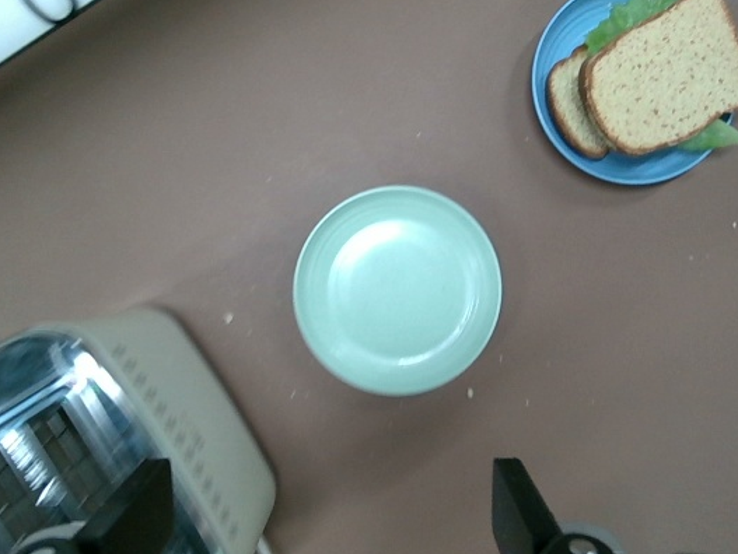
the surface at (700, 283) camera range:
0.54 m
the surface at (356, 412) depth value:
0.55 m
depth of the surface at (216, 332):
0.55 m
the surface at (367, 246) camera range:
0.53 m
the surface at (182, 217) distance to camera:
0.54 m
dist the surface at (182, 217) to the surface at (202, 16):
0.20 m
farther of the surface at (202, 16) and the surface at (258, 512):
The surface at (202, 16)
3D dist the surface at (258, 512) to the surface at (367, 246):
0.26 m
